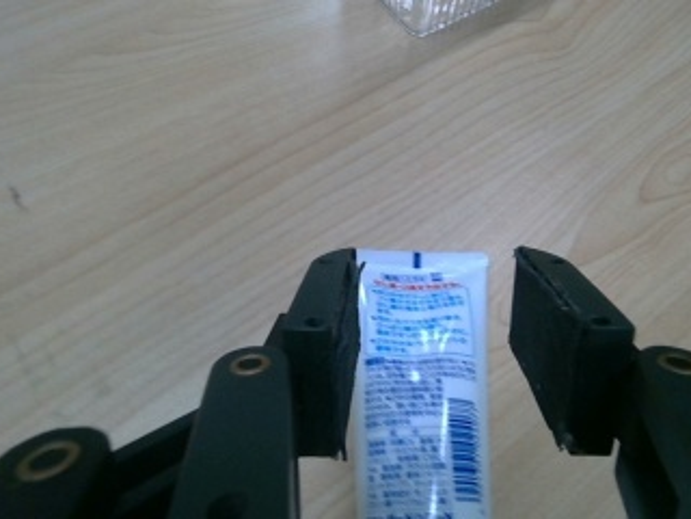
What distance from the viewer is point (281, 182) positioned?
0.734 ft

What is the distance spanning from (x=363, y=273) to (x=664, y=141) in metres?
0.18

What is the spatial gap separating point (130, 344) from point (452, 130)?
0.577 ft

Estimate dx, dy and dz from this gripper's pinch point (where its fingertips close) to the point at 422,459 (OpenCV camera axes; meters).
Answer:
(0.005, 0.063, 0.039)

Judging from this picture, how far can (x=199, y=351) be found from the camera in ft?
0.63

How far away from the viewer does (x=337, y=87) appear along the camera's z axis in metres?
0.25

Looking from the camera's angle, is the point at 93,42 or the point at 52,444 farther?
the point at 93,42

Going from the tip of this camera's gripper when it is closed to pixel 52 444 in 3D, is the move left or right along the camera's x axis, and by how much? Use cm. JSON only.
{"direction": "left", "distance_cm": 5.6}

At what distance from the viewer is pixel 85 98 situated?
0.25m

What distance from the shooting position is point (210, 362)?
19.0cm

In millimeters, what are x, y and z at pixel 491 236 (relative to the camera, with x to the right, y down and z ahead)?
(67, -10, 210)

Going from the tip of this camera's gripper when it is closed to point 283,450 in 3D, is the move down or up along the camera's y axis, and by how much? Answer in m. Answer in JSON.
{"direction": "down", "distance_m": 0.020}

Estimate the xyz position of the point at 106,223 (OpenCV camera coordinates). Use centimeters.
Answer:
(-10.5, -1.6, 21.7)

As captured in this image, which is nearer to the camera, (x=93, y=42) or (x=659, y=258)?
(x=659, y=258)

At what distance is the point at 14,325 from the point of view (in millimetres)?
199

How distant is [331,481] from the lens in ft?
0.56

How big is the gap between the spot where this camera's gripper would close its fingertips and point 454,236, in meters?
0.10

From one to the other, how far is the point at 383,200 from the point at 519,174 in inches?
2.72

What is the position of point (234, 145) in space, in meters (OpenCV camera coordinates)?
(-0.053, -0.055, 0.233)

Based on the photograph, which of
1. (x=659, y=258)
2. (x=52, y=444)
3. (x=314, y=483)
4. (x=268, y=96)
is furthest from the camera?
(x=268, y=96)

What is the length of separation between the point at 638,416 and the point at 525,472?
0.12 m

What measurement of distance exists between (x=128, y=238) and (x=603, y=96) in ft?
0.82

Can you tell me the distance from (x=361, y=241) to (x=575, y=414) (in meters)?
0.14

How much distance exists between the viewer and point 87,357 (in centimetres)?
19.3

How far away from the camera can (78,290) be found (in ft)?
0.67

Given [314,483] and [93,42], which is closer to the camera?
[314,483]

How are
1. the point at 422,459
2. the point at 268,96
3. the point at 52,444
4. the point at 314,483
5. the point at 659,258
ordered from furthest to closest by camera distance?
the point at 268,96, the point at 659,258, the point at 314,483, the point at 422,459, the point at 52,444
